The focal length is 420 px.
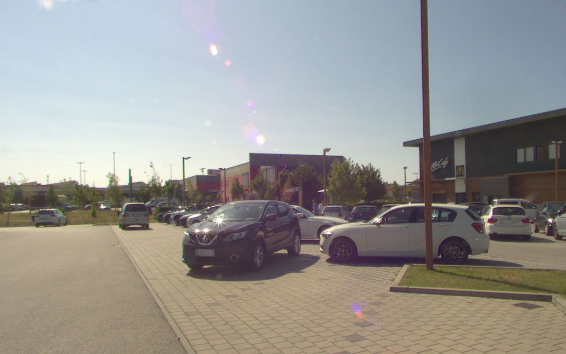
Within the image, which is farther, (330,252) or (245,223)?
(330,252)

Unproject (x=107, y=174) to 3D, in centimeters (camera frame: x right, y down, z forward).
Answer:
(-2992, -34, 7307)

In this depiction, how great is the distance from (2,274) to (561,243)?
17.5 metres

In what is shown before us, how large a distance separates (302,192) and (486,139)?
22.0 m

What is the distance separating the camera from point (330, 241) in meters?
10.6

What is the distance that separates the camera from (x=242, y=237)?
9142 millimetres

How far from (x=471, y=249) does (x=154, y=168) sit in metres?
42.3

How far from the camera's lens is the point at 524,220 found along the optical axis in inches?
622

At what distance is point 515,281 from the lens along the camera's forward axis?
23.9 feet

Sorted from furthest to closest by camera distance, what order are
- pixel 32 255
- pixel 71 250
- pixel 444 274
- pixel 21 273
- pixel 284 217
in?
pixel 71 250 → pixel 32 255 → pixel 284 217 → pixel 21 273 → pixel 444 274

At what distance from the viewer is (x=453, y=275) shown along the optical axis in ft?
26.0

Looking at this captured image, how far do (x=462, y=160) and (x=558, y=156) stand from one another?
17.4 metres

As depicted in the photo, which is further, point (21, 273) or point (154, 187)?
point (154, 187)

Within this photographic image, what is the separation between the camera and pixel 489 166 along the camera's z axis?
4558 cm

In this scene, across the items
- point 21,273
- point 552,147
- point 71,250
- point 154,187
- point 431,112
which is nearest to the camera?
point 431,112

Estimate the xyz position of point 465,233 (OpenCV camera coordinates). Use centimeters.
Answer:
(428, 128, 957)

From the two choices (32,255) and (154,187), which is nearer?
(32,255)

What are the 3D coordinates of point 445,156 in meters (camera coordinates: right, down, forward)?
(20.33, -2.40, 51.62)

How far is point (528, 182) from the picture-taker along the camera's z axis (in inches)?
1625

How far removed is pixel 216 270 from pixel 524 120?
3995 cm

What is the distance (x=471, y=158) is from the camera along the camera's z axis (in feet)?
157

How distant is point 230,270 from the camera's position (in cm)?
977

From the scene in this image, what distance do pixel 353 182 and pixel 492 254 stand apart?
2228 centimetres
